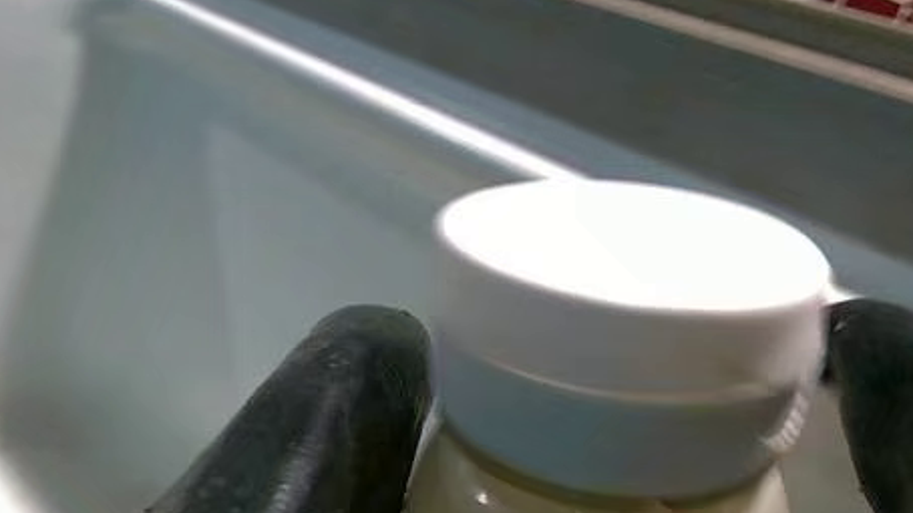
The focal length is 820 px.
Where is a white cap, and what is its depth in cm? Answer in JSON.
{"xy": [630, 330], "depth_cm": 7.0}
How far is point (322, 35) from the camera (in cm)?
22.0
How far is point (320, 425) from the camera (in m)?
0.068
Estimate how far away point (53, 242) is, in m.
0.211
